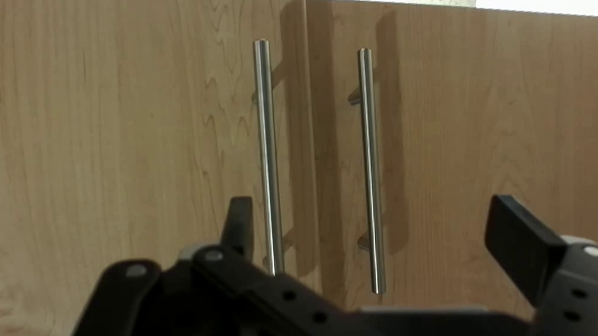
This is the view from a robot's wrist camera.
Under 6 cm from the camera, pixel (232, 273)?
nope
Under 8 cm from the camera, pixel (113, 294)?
nope
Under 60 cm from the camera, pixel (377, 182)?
yep
